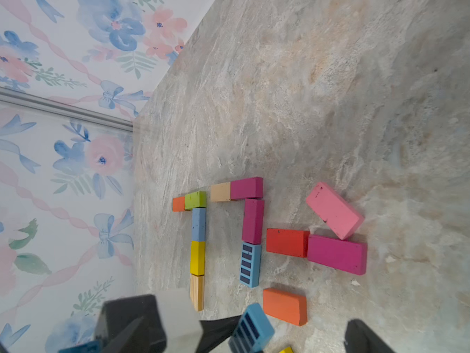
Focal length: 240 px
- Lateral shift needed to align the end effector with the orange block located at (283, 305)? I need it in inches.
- 1.5 in to the right
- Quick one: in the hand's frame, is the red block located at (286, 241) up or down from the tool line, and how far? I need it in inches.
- 3.6 in down
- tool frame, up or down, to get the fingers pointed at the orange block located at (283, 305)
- down
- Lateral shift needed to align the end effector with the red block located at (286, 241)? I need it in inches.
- 1.6 in to the right
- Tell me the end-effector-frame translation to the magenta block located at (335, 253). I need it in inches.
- 3.5 in to the right, 2.9 in down, 5.5 in forward
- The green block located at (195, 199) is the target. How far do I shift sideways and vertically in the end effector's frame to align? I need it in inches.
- 4.6 in to the left, 4.9 in down
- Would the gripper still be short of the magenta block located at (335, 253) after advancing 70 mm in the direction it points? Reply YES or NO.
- YES
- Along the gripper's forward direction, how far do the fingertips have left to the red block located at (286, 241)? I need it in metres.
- ~0.185 m
